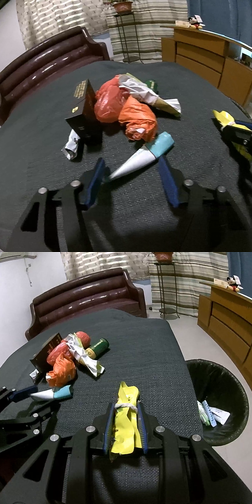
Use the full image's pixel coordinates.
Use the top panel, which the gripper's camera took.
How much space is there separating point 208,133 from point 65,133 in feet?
0.66

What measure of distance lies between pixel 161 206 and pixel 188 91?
18.1 cm

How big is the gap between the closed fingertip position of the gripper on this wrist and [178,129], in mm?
68

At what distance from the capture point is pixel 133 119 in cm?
11.9

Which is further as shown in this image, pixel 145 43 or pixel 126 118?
pixel 145 43

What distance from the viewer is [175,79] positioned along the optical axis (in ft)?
0.70

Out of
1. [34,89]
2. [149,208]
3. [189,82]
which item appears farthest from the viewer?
[34,89]

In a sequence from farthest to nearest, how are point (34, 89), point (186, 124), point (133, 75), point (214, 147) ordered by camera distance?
point (34, 89)
point (133, 75)
point (186, 124)
point (214, 147)

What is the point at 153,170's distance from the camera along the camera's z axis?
0.11m

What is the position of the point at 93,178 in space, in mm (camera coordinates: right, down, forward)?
(-24, 39, 81)

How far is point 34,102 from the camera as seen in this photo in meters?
0.31

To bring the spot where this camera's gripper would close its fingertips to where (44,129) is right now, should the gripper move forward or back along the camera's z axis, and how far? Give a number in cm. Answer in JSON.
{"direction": "forward", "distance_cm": 6.0}

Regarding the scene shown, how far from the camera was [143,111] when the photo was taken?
121mm

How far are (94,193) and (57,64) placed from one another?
1985 millimetres

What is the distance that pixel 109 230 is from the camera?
73 millimetres

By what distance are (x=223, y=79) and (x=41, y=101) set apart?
1.26 metres

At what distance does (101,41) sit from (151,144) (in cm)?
226.5

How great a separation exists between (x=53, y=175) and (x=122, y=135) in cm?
10.5

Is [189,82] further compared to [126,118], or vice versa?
[189,82]

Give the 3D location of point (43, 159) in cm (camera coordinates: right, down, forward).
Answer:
(-12.4, 4.7, 14.2)

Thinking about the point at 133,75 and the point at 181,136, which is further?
the point at 133,75

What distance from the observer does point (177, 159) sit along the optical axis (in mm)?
110

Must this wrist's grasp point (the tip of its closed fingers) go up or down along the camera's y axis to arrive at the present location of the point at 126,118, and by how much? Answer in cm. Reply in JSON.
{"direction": "up", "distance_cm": 4.8}

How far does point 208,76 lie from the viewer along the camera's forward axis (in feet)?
2.96

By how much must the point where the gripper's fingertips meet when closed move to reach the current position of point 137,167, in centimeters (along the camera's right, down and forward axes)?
(0.3, -0.3, -2.5)

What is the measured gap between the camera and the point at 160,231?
6.6cm

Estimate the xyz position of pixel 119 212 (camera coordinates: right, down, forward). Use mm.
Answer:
(-7, 75, 85)
